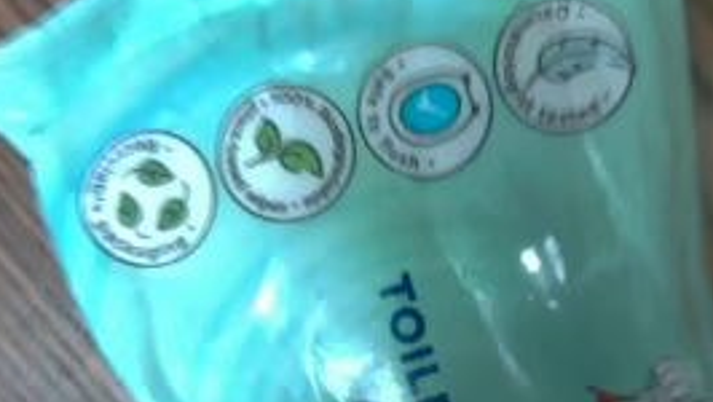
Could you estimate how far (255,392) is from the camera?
9.0 centimetres

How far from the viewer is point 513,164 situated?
0.09 meters

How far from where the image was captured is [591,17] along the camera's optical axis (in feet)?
0.28

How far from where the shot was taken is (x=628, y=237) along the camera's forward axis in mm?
85

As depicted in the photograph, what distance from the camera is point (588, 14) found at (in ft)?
0.28

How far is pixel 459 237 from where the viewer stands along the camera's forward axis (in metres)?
0.09

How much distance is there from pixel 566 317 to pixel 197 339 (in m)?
0.04

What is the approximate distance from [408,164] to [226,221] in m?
0.02

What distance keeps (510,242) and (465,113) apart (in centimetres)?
1.3

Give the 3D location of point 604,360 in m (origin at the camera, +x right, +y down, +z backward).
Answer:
(0.025, 0.016, -0.084)

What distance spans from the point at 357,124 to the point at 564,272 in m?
0.03

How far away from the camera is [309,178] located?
89mm

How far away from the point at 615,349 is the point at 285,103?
0.04 m

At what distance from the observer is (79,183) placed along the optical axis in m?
0.10

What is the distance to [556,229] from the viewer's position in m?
0.09

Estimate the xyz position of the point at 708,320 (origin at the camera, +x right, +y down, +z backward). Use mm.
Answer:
(46, 15, -107)

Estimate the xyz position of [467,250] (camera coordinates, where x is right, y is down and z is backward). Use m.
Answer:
(0.011, 0.005, -0.085)
